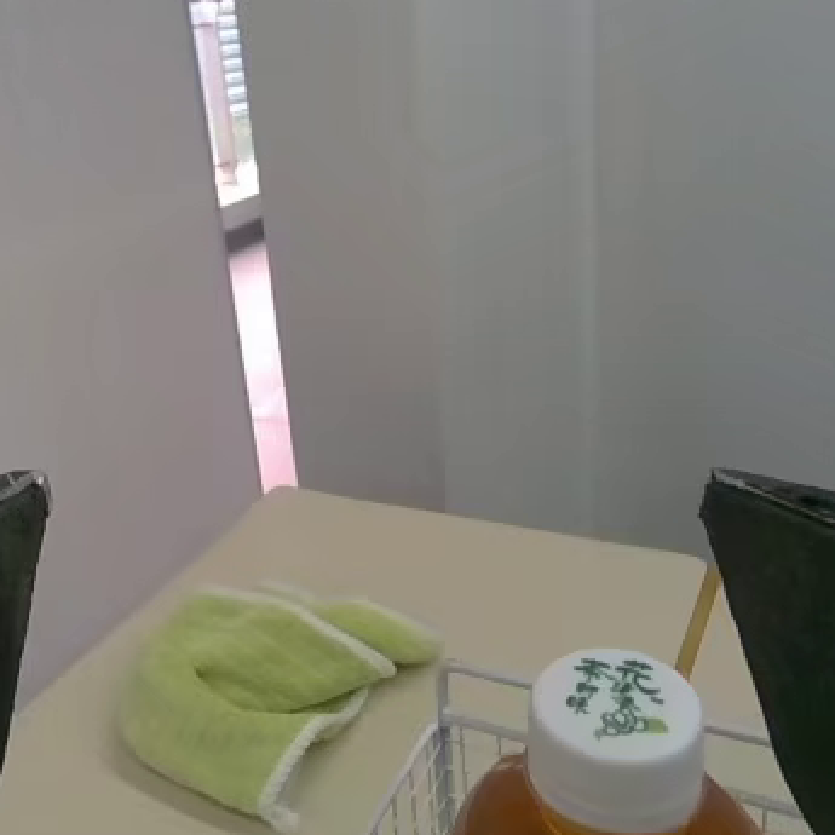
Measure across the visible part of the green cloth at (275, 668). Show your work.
Real size ~ 14.1 cm
Opposite edges: (182, 782), (333, 599)
Size in the image = sqrt((333 - 182)**2 + (782 - 599)**2) = 237 px
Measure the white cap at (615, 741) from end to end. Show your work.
Real size ~ 3.1 cm
Opposite edges: (615, 649), (615, 833)
Size in the image = 833 - 649 = 184 px
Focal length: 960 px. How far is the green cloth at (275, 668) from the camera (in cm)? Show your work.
Distance from the camera = focal length * real size / size in the image = 960 * 14.1 / 237 = 57.1 cm
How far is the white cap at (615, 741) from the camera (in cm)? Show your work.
Distance from the camera = focal length * real size / size in the image = 960 * 3.1 / 184 = 16.2 cm
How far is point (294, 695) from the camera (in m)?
0.534
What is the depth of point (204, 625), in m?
0.586
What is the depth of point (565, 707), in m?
0.167
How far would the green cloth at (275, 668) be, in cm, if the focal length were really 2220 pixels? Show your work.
Distance from the camera = focal length * real size / size in the image = 2220 * 14.1 / 237 = 132.1 cm
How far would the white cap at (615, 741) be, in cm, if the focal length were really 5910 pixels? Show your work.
Distance from the camera = focal length * real size / size in the image = 5910 * 3.1 / 184 = 99.6 cm
